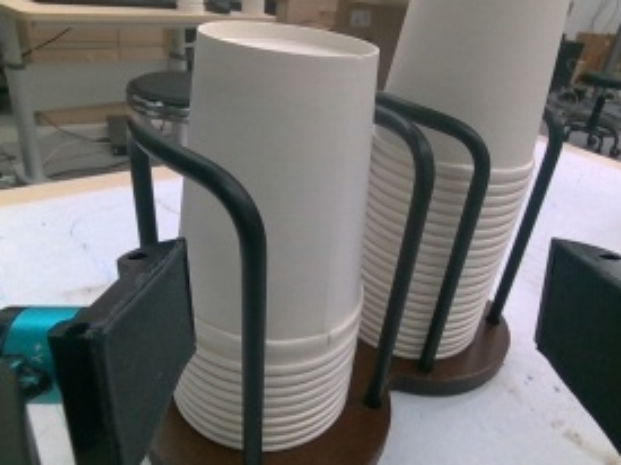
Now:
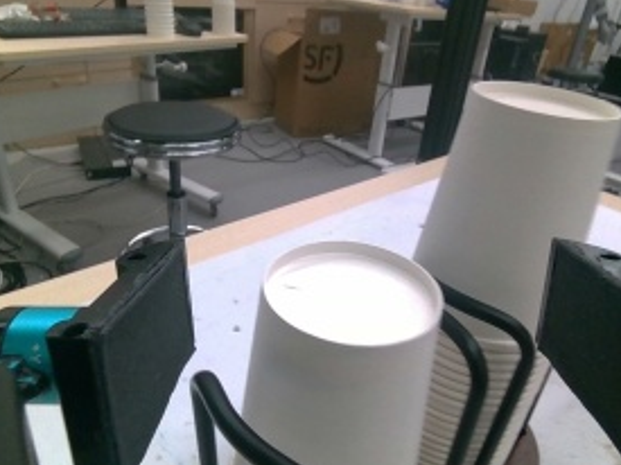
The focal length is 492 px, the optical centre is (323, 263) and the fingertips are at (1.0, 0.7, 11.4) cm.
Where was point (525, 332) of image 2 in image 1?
[481, 144]
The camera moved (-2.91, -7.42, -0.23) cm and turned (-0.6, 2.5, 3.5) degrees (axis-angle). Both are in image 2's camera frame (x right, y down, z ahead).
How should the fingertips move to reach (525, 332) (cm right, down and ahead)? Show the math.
In image 1: (481, 144)
Lens distortion: small
Corrected for the turn = (481, 144) rotated by (0.6, -2.5, -3.5) degrees = (450, 131)
Shift in y = 131 - 332 = -201 px
Pixels from centre = 131 - 263 = -132 px
Depth = (focal length * move down - pixels from centre * move ahead) / shift = (492 * (-7.42) - (-132) * (-0.23)) / (-201) = (-3650.64 - 30.36) / (-201) = -3681 / (-201) = 18.3 cm
Right of the camera = (x - centre x) * depth / focal length = (525 - 323) * 18.3 / 492 = 7.5 cm
Down from the camera = (y - centre y) * depth / focal length = (332 - 263) * 18.3 / 492 = 2.6 cm
Offset = (right, down, depth) - fingertips = (7.5, 2.6, 18.3) - (1.0, 0.7, 11.4) = (6.5, 1.9, 6.9) cm
If I closed now, would that point be between the fingertips? no
